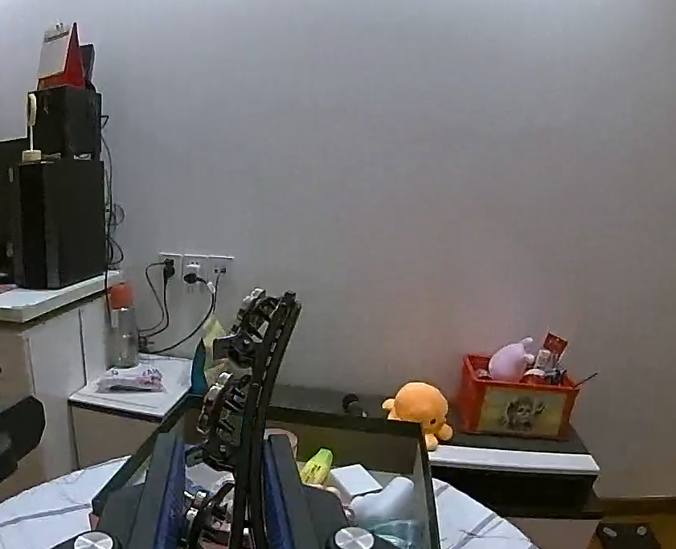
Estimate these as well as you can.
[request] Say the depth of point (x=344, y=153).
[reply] Maybe 1406mm.
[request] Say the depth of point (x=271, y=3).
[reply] Maybe 1347mm.
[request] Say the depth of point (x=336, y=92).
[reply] Maybe 1381mm.
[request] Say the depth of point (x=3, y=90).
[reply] Maybe 1440mm.
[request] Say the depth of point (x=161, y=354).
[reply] Maybe 1514mm.
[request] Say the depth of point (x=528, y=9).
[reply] Maybe 1299mm.
